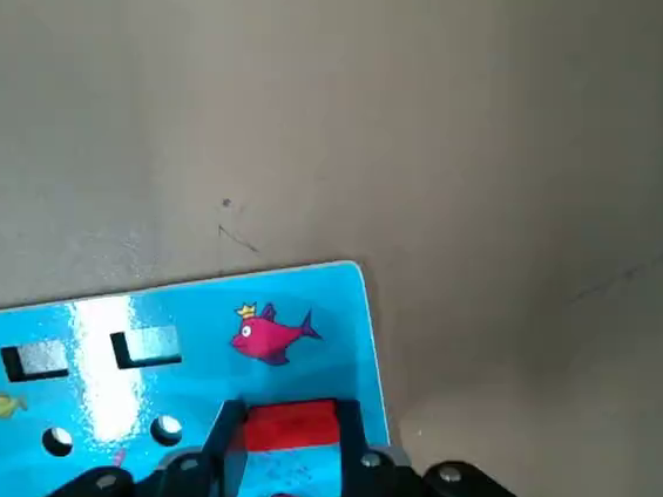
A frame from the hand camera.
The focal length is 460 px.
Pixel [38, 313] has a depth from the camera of 15.9 cm.
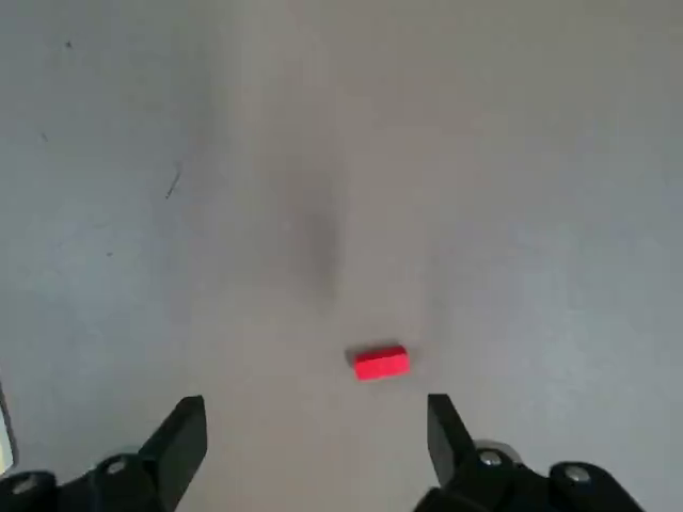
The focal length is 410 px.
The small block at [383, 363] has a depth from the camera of 24.2 cm.
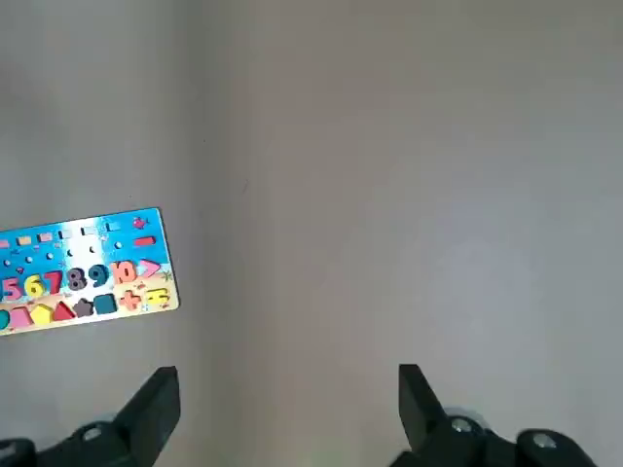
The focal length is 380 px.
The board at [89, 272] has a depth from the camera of 63.8 cm.
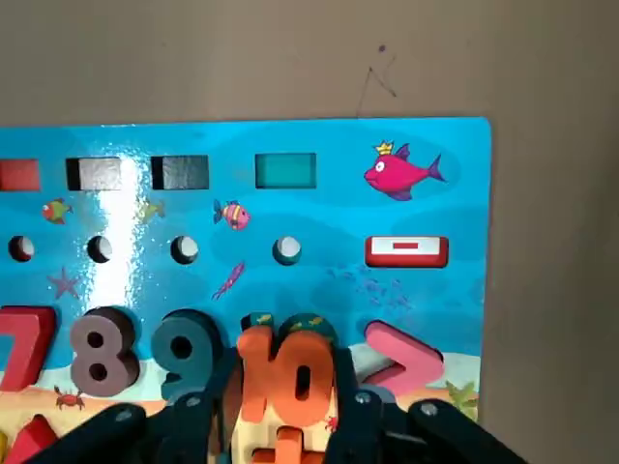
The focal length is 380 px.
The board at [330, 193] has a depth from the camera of 15.0 cm.
